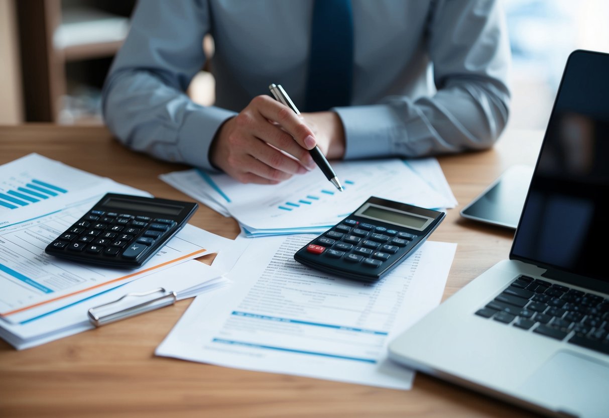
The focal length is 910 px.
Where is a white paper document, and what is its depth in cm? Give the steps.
Location: (309, 314)
Edge pixels: (160, 343), (438, 302)
Span in pixels = sqrt((438 - 160)**2 + (343 - 302)**2) = 281 px
True span ~ 23.7 cm
Distance from the camera = focal length * true span / span in pixels = 910 * 23.7 / 281 = 76.8 cm
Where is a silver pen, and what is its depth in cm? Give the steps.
Location: (316, 149)
Edge pixels: (273, 84), (340, 190)
Span in pixels = sqrt((340 - 273)**2 + (190 - 84)**2) = 125 px
True span ~ 13.3 cm
Distance from the camera = focal length * true span / span in pixels = 910 * 13.3 / 125 = 96.8 cm
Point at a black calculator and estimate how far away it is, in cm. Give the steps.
Location: (371, 240)
Edge pixels: (301, 263), (444, 213)
Span in pixels = sqrt((444 - 301)**2 + (263 - 213)**2) = 151 px
True span ~ 14.2 cm
Distance from the camera = focal length * true span / span in pixels = 910 * 14.2 / 151 = 85.6 cm
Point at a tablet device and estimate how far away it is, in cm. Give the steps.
Location: (502, 198)
Edge pixels: (478, 220), (532, 171)
Span in pixels = sqrt((532 - 478)**2 + (220 - 171)**2) = 73 px
True span ~ 8.0 cm
Distance from the camera = focal length * true span / span in pixels = 910 * 8.0 / 73 = 99.7 cm
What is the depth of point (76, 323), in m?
0.75
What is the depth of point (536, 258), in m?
0.81
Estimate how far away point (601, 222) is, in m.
0.79
